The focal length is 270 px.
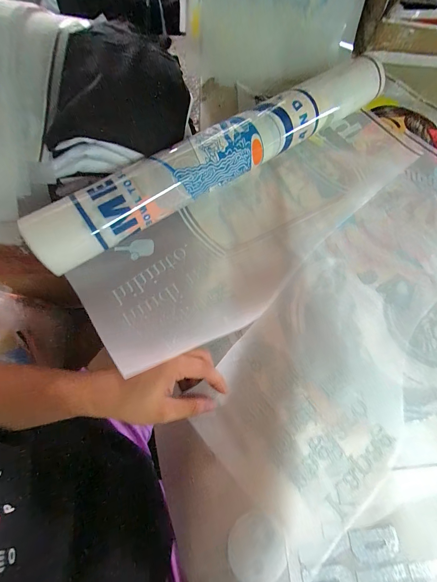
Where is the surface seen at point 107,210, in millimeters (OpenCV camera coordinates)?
(-138, -100, 334)

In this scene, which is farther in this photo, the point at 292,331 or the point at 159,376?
the point at 292,331

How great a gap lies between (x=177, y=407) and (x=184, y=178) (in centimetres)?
28.2

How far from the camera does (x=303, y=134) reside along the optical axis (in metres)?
0.43

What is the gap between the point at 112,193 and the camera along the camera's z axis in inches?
13.14

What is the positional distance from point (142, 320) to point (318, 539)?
0.30 metres

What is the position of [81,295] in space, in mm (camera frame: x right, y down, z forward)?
(-186, 7, 367)

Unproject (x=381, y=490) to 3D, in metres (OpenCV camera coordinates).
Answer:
(0.175, 0.215, 0.291)

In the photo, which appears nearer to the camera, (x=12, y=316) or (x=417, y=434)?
(x=417, y=434)

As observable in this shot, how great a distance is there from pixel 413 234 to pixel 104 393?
1.510ft

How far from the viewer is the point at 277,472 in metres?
0.29

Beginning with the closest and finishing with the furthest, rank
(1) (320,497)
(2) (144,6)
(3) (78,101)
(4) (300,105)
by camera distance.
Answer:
(1) (320,497) < (3) (78,101) < (4) (300,105) < (2) (144,6)

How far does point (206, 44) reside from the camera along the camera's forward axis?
519mm

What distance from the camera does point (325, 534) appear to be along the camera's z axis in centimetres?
27.9

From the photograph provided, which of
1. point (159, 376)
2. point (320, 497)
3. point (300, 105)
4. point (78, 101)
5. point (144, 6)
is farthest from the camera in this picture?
point (144, 6)

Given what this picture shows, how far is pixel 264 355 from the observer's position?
13.06 inches

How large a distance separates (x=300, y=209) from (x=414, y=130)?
0.927ft

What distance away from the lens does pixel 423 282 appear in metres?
0.38

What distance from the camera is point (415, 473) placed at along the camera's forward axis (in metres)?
0.29

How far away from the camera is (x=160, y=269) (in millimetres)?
381

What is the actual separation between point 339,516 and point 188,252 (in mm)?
354

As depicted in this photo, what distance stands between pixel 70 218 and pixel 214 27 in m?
0.47
